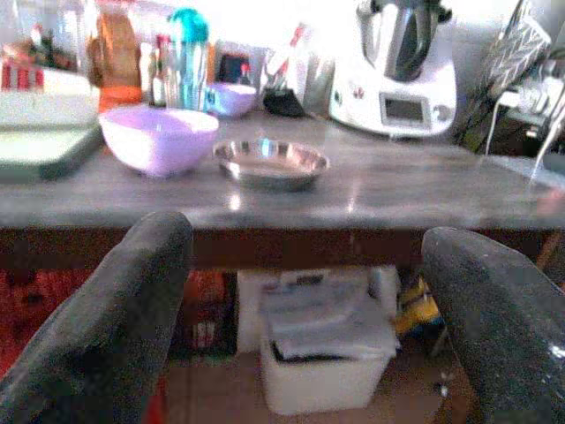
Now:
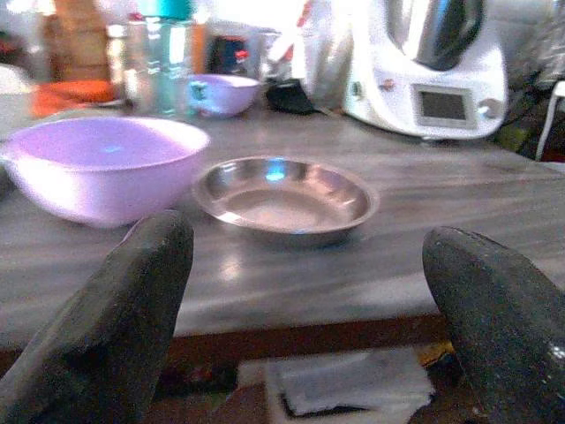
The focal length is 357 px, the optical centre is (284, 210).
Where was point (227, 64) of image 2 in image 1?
[232, 77]
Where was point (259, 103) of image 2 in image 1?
[259, 107]
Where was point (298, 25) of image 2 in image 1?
[291, 45]
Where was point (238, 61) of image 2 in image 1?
[241, 74]
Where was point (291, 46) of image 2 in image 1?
[286, 61]
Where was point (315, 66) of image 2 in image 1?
[305, 79]
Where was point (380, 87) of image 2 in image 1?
[354, 94]
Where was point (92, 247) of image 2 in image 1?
[150, 184]
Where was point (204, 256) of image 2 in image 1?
[217, 190]
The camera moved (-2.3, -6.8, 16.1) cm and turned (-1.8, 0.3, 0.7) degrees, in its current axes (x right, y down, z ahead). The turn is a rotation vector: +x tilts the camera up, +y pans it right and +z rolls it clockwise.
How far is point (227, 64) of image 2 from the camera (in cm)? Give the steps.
Match in image 1: (232, 77)
Lens distortion: small
Corrected for the turn = (232, 77) rotated by (1.8, -0.3, -0.7) degrees = (228, 65)
Disparity in x = 228 - 227 = 1 px, too small to triangulate
Depth: about 73.6 cm
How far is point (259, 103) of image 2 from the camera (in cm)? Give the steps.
Match in image 1: (259, 107)
Lens distortion: small
Corrected for the turn = (259, 107) rotated by (1.8, -0.3, -0.7) degrees = (256, 95)
Disparity in y = 95 - 103 = -8 px, too small to triangulate
Depth: about 79.5 cm
